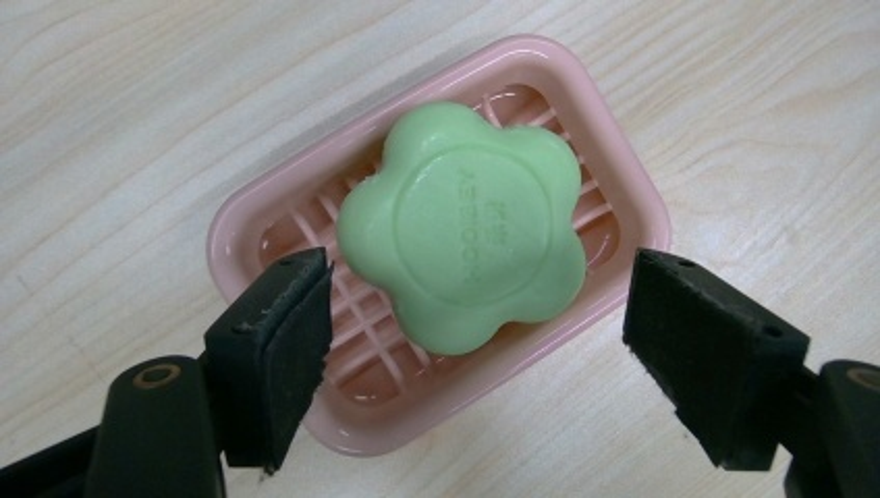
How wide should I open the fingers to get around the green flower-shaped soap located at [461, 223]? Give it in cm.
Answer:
about 6cm
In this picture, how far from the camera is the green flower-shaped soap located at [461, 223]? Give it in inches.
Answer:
about 4in
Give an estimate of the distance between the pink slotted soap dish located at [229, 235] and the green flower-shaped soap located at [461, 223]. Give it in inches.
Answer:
about 3in
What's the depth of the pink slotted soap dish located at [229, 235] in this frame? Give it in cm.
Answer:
about 13cm
